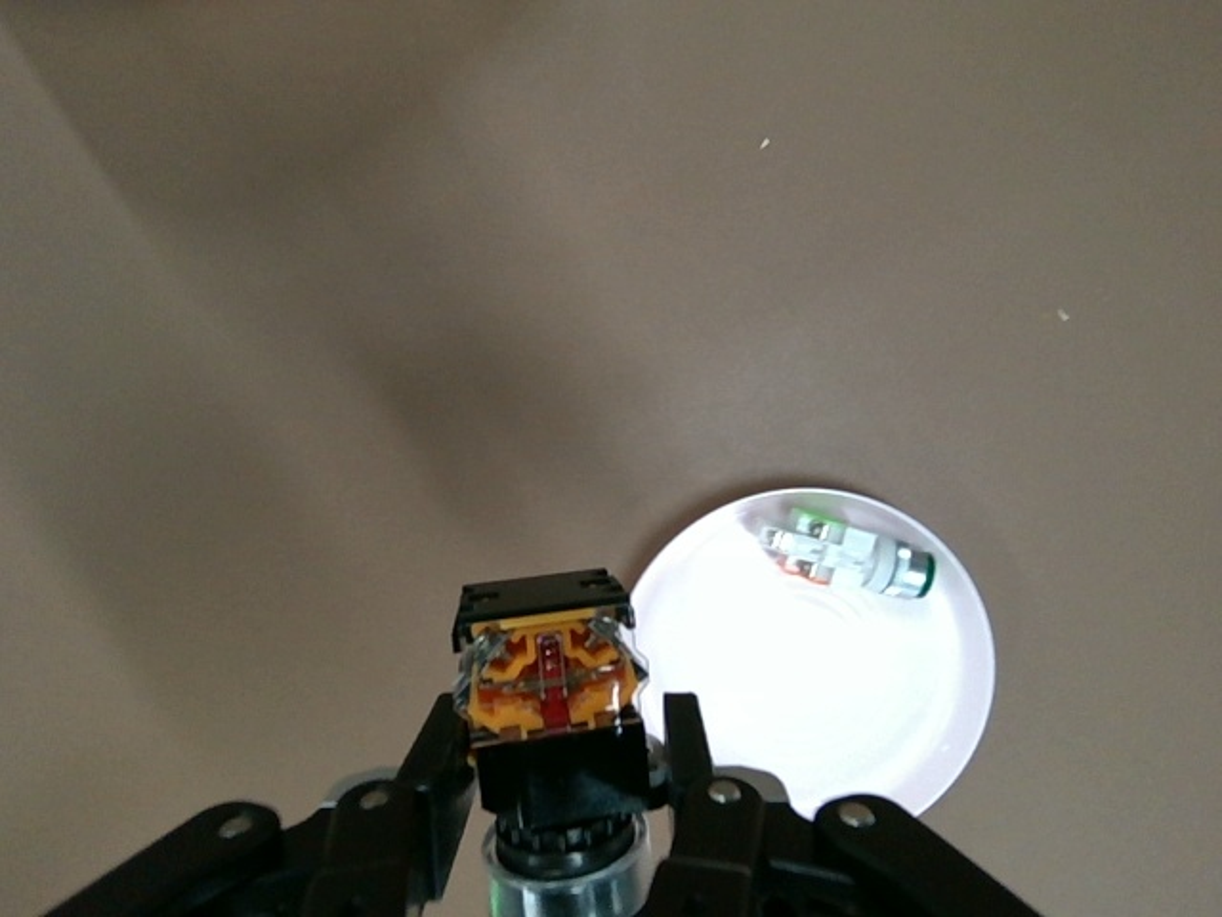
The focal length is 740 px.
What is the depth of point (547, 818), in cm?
12.7
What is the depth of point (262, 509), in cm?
38.1
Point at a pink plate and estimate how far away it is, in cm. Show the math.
Location: (841, 717)
Edges: (657, 555), (982, 736)
Size in pixels = √((982 - 657)² + (736 - 555)²) = 372 px
Actual size ≈ 18.3 cm
Distance from the camera = focal length · actual size / size in pixels = 740 · 18.3 / 372 = 36.4 cm
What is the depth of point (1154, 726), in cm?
37.2
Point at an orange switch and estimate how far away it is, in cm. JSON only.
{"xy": [550, 673], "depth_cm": 12.7}
